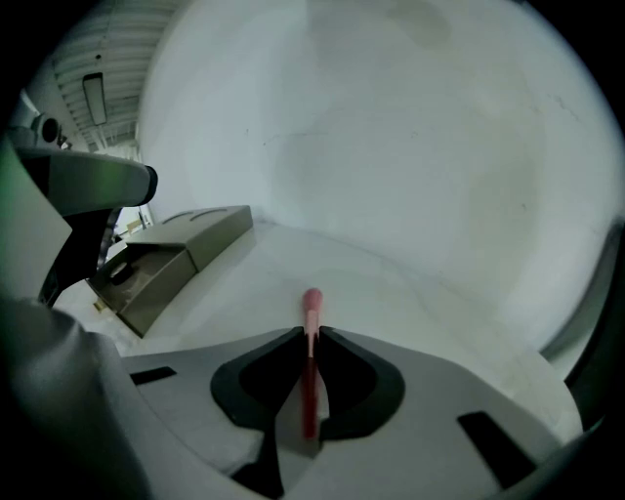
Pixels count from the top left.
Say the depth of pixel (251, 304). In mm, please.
I'd say 143 millimetres.
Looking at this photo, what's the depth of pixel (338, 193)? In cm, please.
I'd say 23.5 centimetres.
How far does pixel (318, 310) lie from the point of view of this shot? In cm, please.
It's roughly 13.6 centimetres from the lens.
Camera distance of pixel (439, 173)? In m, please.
0.149 metres, roughly.
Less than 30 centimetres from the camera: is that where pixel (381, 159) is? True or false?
true
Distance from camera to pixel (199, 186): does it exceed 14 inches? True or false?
true
